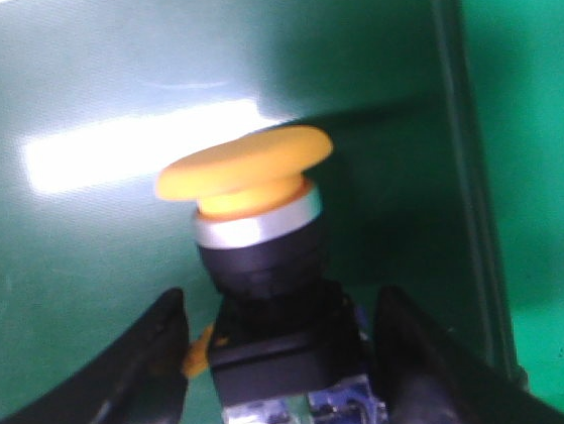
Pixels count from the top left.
The actual distance between the button at (265,263) and the point at (155,217) is close to 68 mm.
Depth-wise, of the button at (265,263) and the point at (155,217), the nearer is the button at (265,263).
Looking at the point at (488,371) and the point at (280,26), the one further back is the point at (280,26).
